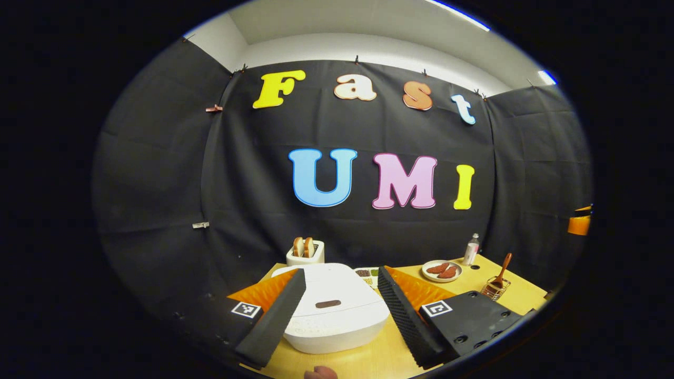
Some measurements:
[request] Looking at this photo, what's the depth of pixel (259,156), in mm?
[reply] 770 millimeters.
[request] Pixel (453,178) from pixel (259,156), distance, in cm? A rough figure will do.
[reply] Around 105 centimeters.
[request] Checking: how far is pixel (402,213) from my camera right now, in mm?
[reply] Roughly 776 millimeters from the viewpoint.
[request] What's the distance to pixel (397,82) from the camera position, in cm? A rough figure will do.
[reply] Maybe 78 centimeters.
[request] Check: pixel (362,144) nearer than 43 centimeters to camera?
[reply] no
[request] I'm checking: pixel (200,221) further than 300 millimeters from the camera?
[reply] yes
